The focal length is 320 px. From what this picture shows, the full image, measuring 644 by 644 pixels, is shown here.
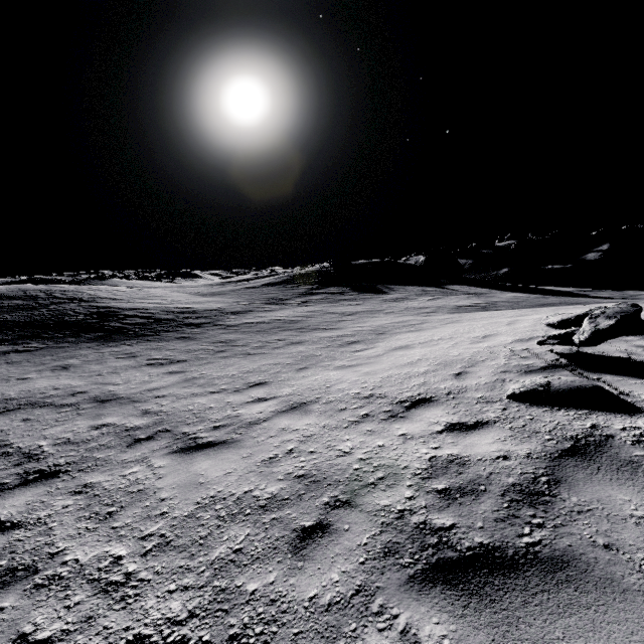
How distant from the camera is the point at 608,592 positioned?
6.70 ft

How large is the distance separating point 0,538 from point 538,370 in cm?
764

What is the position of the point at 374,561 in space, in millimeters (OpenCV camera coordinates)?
(420, 1908, 2561)

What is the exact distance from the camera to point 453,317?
13.2m

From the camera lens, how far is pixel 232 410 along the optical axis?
21.5 ft

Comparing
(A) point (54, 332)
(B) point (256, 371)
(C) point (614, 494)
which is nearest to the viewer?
(C) point (614, 494)

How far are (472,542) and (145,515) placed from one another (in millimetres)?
3421

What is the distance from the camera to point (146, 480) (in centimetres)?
435

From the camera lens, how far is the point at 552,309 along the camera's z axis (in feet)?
38.3

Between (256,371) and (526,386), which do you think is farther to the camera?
(256,371)

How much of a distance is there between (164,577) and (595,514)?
364 centimetres

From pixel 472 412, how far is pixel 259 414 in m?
3.67

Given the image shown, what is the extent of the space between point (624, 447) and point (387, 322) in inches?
429

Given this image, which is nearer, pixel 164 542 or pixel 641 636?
pixel 641 636

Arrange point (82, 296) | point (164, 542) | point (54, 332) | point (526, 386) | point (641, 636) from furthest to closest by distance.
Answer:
point (82, 296)
point (54, 332)
point (526, 386)
point (164, 542)
point (641, 636)

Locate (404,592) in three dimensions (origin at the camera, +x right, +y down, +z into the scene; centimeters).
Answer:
(58, 193, 230)

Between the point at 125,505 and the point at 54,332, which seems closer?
the point at 125,505

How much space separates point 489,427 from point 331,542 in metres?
2.40

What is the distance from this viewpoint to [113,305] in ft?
66.6

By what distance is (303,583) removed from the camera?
2.52 meters

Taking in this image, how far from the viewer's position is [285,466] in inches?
158

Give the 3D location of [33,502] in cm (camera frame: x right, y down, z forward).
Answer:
(-384, 241, 429)

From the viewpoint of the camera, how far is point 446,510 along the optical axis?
2883 mm
